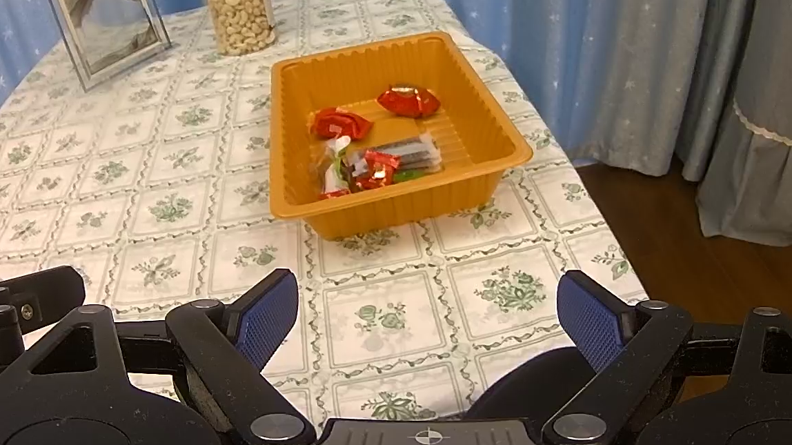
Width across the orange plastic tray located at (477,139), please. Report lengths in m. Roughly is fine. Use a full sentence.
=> The estimated width of the orange plastic tray located at (477,139) is 0.21 m.
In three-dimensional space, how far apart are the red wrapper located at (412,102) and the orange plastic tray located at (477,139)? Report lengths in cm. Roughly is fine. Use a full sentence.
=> The Euclidean distance from the red wrapper located at (412,102) to the orange plastic tray located at (477,139) measures 10 cm.
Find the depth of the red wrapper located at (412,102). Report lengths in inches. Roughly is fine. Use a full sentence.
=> The red wrapper located at (412,102) sits 22 in from the camera.
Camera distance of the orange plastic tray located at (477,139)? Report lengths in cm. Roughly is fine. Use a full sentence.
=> The camera sees the orange plastic tray located at (477,139) at a depth of 51 cm.
